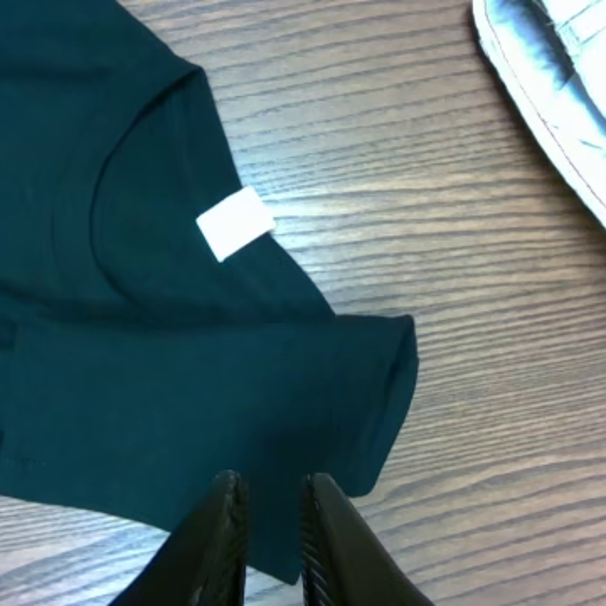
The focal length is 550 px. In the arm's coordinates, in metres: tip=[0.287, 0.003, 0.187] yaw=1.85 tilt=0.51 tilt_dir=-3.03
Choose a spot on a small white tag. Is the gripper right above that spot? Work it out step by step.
Small white tag: pixel (236, 221)
Where the gripper would land: (238, 394)
Gap right in the picture ≈ -0.002 m
Gap up in the picture ≈ 0.093 m
Picture right, in the arm's axes = (cos(yaw), sin(yaw)) = (cos(1.85), sin(1.85)) = (-0.276, 0.961)
Picture up, in the arm's axes = (-sin(yaw), cos(yaw)) = (-0.961, -0.276)
Move = gap right · picture right + gap up · picture up = -0.002 · (-0.276, 0.961) + 0.093 · (-0.961, -0.276) = (-0.089, -0.028) m
Goal = tip + move = (0.287, 0.003) + (-0.089, -0.028) = (0.198, -0.025) m
Distance to move = √((-0.089)² + (-0.028)²) = 0.093 m
Lined up (within 0.02 m)? 0.093 ≥ 0.02, so no
